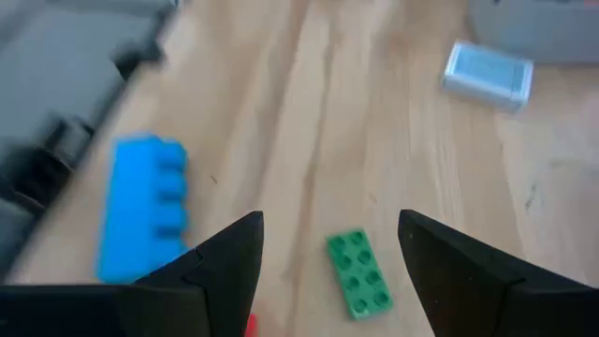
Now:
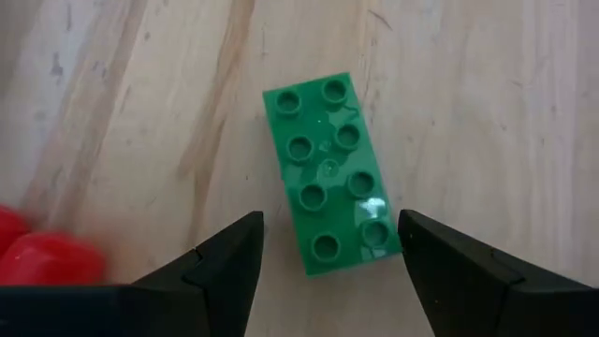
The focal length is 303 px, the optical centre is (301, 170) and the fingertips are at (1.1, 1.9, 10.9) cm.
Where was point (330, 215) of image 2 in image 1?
[361, 290]
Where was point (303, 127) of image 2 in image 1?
[346, 252]
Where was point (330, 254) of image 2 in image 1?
[364, 307]
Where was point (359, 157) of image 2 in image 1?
[371, 265]
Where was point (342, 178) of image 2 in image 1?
[364, 274]
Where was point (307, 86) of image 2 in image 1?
[345, 234]
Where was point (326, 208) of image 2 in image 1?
[359, 288]
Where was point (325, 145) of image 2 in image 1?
[356, 260]
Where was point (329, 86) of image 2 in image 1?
[355, 234]
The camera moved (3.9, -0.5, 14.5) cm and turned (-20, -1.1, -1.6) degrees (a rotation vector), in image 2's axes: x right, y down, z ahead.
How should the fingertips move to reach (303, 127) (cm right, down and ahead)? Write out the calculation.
Match in image 1: (346, 252)
Lens distortion: small
Corrected for the turn = (346, 252) rotated by (20, 1.1, 1.6) degrees = (350, 146)
Parallax in x = 350 − 303 = 47 px
Pixels from centre = 350 − 301 = 49 px
Depth = (focal length × move right − pixels from centre × move ahead) ÷ parallax = (303 × 3.9 − 49 × 14.5) ÷ 47 = (1181.7 − 710.5) ÷ 47 = 471.2 ÷ 47 = 10.0 cm
Right of the camera = (x − centre x) × depth ÷ focal length = (303 − 301) × 10.0 ÷ 303 = 0.1 cm
Down from the camera = (y − centre y) × depth ÷ focal length = (127 − 170) × 10.0 ÷ 303 = -1.4 cm
Offset = (right, down, depth) − fingertips = (0.1, -1.4, 10.0) − (1.1, 1.9, 10.9) = (-1.0, -3.3, -0.9) cm
Between the fingers? no
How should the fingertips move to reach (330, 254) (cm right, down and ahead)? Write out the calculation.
Match in image 1: (364, 307)
Lens distortion: small
Corrected for the turn = (364, 307) rotated by (20, 1.1, 1.6) degrees = (362, 195)
Parallax in y = 195 − 254 = -59 px
Pixels from centre = 195 − 170 = 25 px
Depth = (focal length × move down − pixels from centre × move ahead) ÷ parallax = (303 × (-0.5) − 25 × 14.5) ÷ (-59) = (-151.5 − 362.5) ÷ (-59) = -514 ÷ (-59) = 8.7 cm
Right of the camera = (x − centre x) × depth ÷ focal length = (330 − 301) × 8.7 ÷ 303 = 0.8 cm
Down from the camera = (y − centre y) × depth ÷ focal length = (254 − 170) × 8.7 ÷ 303 = 2.4 cm
Offset = (right, down, depth) − fingertips = (0.8, 2.4, 8.7) − (1.1, 1.9, 10.9) = (-0.3, 0.5, -2.2) cm
Between the fingers? yes
